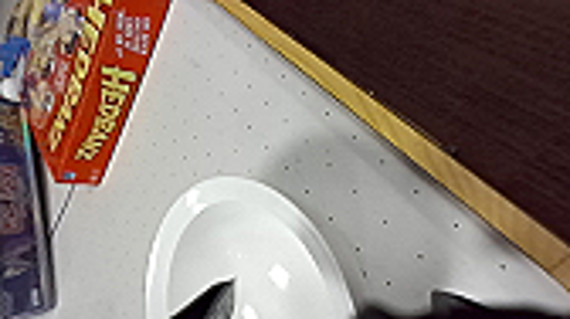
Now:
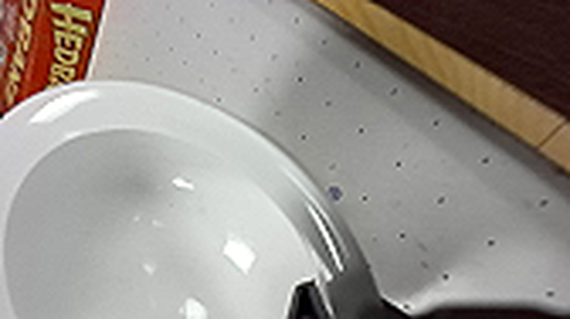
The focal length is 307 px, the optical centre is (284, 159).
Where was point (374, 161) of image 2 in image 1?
[398, 251]
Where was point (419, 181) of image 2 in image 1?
[439, 277]
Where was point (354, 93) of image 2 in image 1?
[380, 187]
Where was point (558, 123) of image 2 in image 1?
[566, 253]
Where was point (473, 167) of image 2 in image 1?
[490, 272]
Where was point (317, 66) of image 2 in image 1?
[346, 157]
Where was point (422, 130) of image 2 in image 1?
[443, 231]
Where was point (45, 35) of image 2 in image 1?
[93, 92]
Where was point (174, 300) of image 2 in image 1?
out of view
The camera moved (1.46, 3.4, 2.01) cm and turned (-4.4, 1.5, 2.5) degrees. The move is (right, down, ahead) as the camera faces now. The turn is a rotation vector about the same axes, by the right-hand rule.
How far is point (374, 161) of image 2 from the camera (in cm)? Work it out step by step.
Same point in image 1: (398, 251)
Lens distortion: small
Corrected for the turn = (398, 251) rotated by (4.4, -1.5, -2.5) degrees = (390, 220)
Disparity in y = 220 - 161 = 59 px
Pixels from centre = 220 - 159 = 61 px
Depth = (focal length * move down - pixels from centre * move ahead) / disparity = (307 * 3.4 - 61 * 2.01) / 59 = (1043.8 - 122.61) / 59 = 921.19 / 59 = 15.6 cm
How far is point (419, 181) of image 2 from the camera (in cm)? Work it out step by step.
Same point in image 1: (439, 277)
Lens distortion: small
Corrected for the turn = (439, 277) rotated by (4.4, -1.5, -2.5) degrees = (430, 243)
Disparity in y = 243 - 181 = 62 px
Pixels from centre = 243 - 159 = 84 px
Depth = (focal length * move down - pixels from centre * move ahead) / disparity = (307 * 3.4 - 84 * 2.01) / 62 = (1043.8 - 168.84) / 62 = 874.96 / 62 = 14.1 cm
